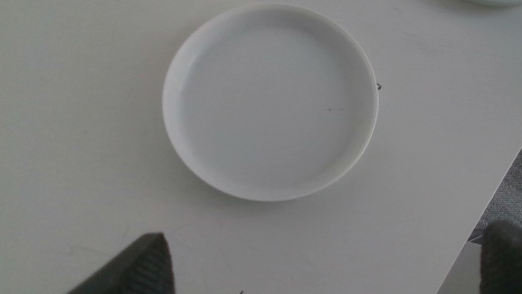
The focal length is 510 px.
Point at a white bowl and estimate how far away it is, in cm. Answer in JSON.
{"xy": [272, 100], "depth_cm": 43.0}
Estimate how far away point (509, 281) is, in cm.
10.3
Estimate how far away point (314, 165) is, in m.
0.406
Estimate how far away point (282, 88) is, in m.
0.436
